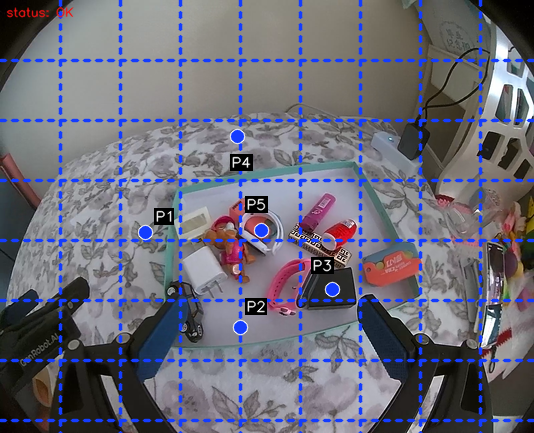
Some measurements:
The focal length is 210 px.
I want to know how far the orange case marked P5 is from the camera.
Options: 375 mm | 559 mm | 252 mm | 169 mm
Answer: 252 mm
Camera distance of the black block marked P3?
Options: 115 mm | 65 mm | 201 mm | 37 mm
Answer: 201 mm
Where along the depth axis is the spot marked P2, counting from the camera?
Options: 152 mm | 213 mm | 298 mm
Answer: 213 mm
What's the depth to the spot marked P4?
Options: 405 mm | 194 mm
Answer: 405 mm
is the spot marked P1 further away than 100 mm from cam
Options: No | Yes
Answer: Yes
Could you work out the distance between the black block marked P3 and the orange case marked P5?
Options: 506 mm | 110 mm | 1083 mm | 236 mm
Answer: 110 mm
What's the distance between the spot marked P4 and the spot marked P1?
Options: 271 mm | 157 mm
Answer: 271 mm
